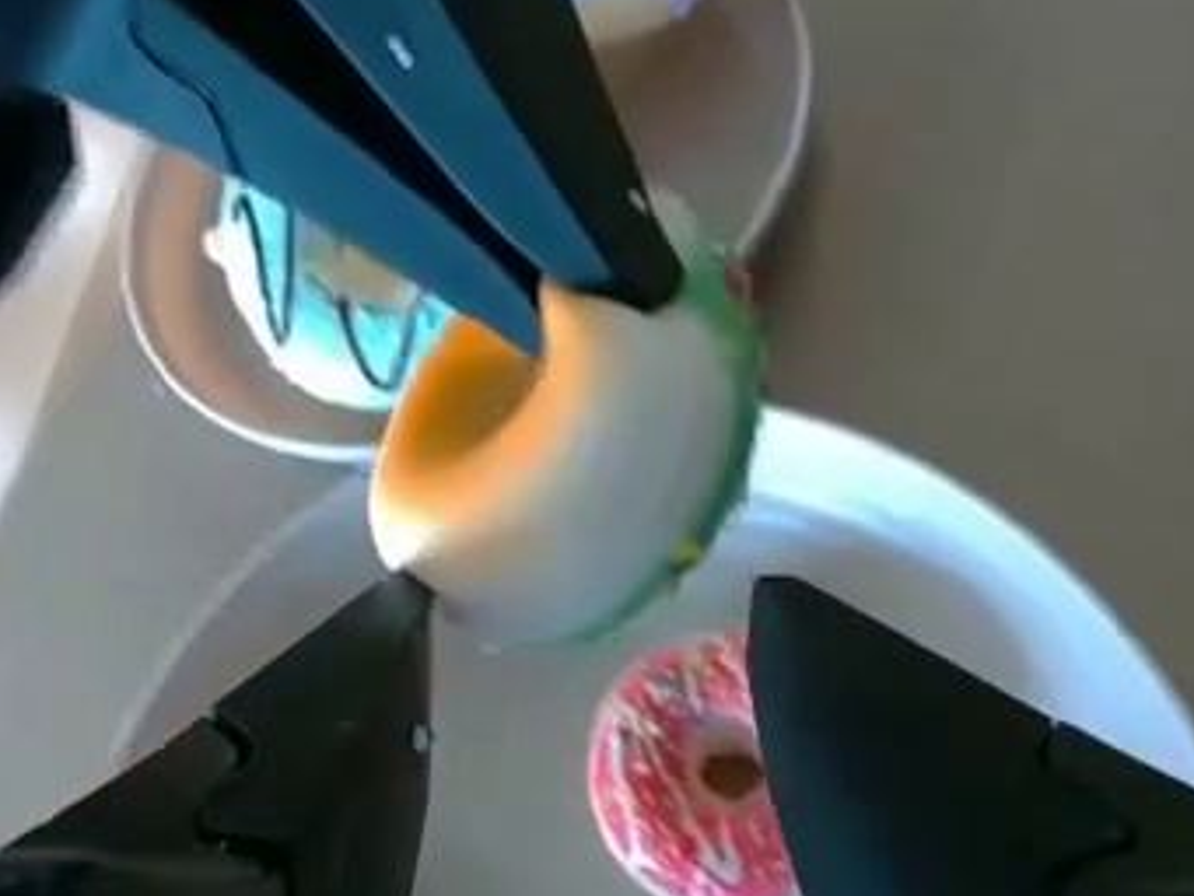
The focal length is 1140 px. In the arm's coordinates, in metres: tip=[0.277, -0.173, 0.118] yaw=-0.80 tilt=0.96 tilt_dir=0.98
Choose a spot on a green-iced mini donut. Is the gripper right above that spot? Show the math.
Green-iced mini donut: pixel (572, 463)
Spot straight below the gripper: (613, 635)
Gap right in the picture ≈ 0.001 m
Gap up in the picture ≈ 0.007 m
Picture right, in the arm's axes = (cos(yaw), sin(yaw)) = (cos(-0.80), sin(-0.80)) = (0.697, -0.717)
Picture up, in the arm's axes = (-sin(yaw), cos(yaw)) = (0.717, 0.697)
Move = gap right × picture right + gap up × picture up = 0.001 × (0.697, -0.717) + 0.007 × (0.717, 0.697) = (0.006, 0.004) m
Target = tip + move = (0.277, -0.173) + (0.006, 0.004) = (0.283, -0.169) m
Distance to move = √(0.006² + 0.004²) = 0.007 m
Lined up (within 0.02 m)? 0.007 < 0.02, so yes
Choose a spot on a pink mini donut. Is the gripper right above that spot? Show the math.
Pink mini donut: pixel (695, 778)
Spot straight below the gripper: (613, 635)
Gap right in the picture ≈ -0.005 m, ignoring height (the point only appears right of the landing spot because of the viewpoint)
Gap up in the picture ≈ 0.013 m, ignoring height (the point only appears below the landing spot because of the viewpoint)
Picture right, in the arm's axes = (cos(yaw), sin(yaw)) = (cos(-0.80), sin(-0.80)) = (0.697, -0.717)
Picture up, in the arm's axes = (-sin(yaw), cos(yaw)) = (0.717, 0.697)
Move = gap right × picture right + gap up × picture up = -0.005 × (0.697, -0.717) + 0.013 × (0.717, 0.697) = (0.006, 0.013) m
Target = tip + move = (0.277, -0.173) + (0.006, 0.013) = (0.283, -0.160) m
Distance to move = √(0.006² + 0.013²) = 0.014 m
Lined up (within 0.02 m)? 0.014 < 0.02, so yes
